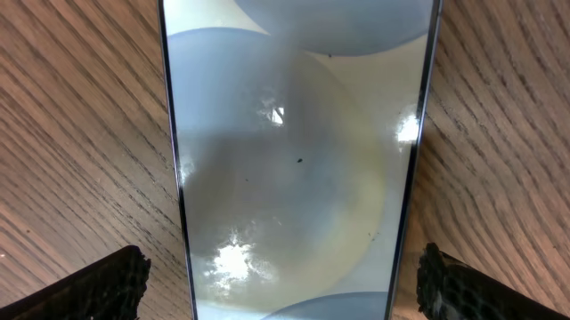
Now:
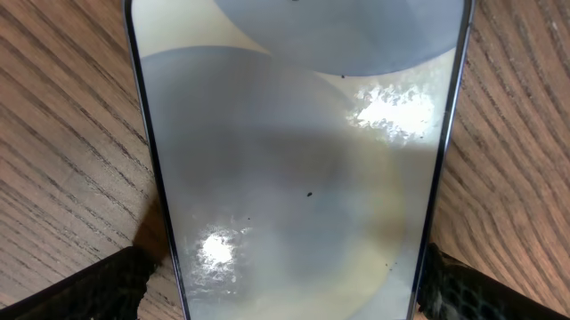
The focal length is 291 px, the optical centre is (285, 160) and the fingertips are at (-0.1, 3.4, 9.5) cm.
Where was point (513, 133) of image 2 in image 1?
[491, 119]
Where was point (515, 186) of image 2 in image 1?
[495, 170]
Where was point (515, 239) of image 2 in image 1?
[498, 224]
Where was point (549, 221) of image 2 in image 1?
[531, 208]
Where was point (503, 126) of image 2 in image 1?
[481, 112]
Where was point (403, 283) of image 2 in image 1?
[385, 254]
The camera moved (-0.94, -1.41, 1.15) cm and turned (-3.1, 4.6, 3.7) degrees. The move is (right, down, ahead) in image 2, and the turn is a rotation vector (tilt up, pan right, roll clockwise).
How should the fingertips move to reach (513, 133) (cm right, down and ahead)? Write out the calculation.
Same point in image 1: (491, 119)
Lens distortion: small
Corrected for the turn = (491, 119) rotated by (3.1, -4.6, -3.7) degrees = (456, 93)
Parallax in x = 456 - 513 = -57 px
Pixels from centre = 456 - 285 = 171 px
Depth = (focal length × move right - pixels from centre × move ahead) / parallax = (291 × (-0.94) - 171 × 1.15) / (-57) = (-273.54 - 196.65) / (-57) = -470.19 / (-57) = 8.2 cm
Right of the camera = (x - centre x) × depth / focal length = (513 - 285) × 8.2 / 291 = 6.4 cm
Down from the camera = (y - centre y) × depth / focal length = (133 - 160) × 8.2 / 291 = -0.8 cm
Offset = (right, down, depth) - fingertips = (6.4, -0.8, 8.2) - (-0.1, 3.4, 9.5) = (6.5, -4.2, -1.3) cm
Would the fingertips close on that exact spot? no
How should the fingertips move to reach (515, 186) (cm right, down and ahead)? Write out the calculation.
Same point in image 1: (495, 170)
Lens distortion: small
Corrected for the turn = (495, 170) rotated by (3.1, -4.6, -3.7) degrees = (461, 142)
Parallax in x = 461 - 515 = -54 px
Pixels from centre = 461 - 285 = 176 px
Depth = (focal length × move right - pixels from centre × move ahead) / parallax = (291 × (-0.94) - 176 × 1.15) / (-54) = (-273.54 - 202.4) / (-54) = -475.94 / (-54) = 8.8 cm
Right of the camera = (x - centre x) × depth / focal length = (515 - 285) × 8.8 / 291 = 7.0 cm
Down from the camera = (y - centre y) × depth / focal length = (186 - 160) × 8.8 / 291 = 0.8 cm
Offset = (right, down, depth) - fingertips = (7.0, 0.8, 8.8) - (-0.1, 3.4, 9.5) = (7.1, -2.6, -0.7) cm
Would the fingertips close on that exact spot? no
